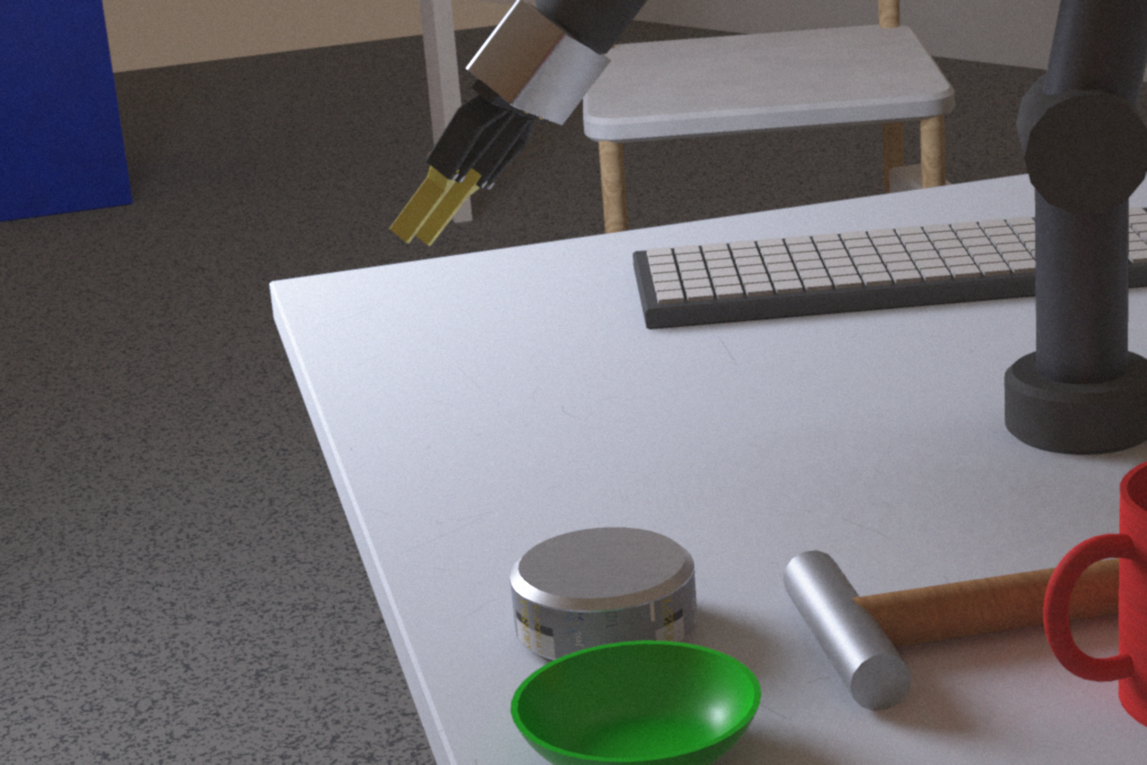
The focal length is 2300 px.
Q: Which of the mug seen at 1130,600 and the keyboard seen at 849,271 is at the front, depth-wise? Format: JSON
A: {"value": "mug"}
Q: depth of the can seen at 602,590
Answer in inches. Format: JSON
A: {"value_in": 40.5}
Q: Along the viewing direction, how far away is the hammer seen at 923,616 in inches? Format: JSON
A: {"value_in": 40.1}
